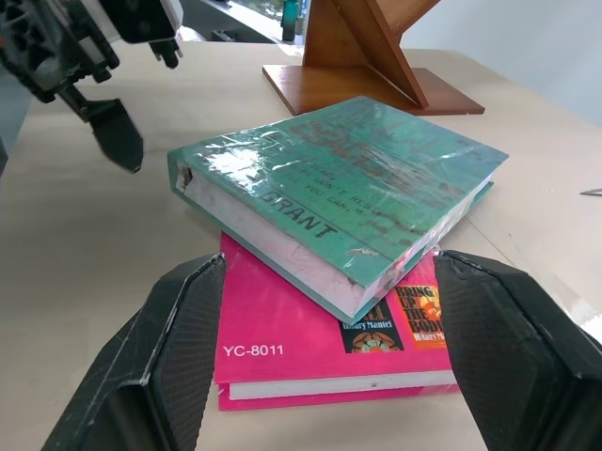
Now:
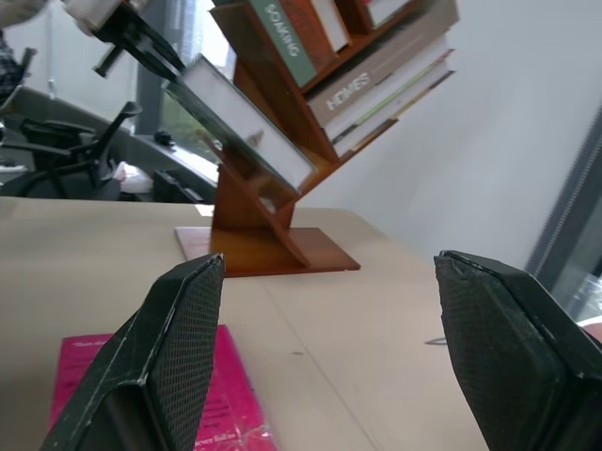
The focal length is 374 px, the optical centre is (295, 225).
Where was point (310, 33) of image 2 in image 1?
out of view
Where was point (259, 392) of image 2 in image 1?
hidden
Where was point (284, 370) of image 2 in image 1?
hidden
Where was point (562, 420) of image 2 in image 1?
on the gripper
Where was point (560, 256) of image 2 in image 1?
out of view
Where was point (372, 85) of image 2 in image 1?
out of view
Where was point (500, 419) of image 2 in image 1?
on the gripper
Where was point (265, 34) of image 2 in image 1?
out of view
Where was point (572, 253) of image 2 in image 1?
out of view
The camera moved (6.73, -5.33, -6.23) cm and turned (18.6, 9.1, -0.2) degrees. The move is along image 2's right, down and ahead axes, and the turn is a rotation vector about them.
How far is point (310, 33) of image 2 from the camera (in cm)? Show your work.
Match in image 1: out of view, so can't triangulate
Depth ≈ 36.4 cm
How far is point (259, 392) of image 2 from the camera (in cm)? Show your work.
Match in image 1: hidden, so can't triangulate
Depth ≈ 33.3 cm
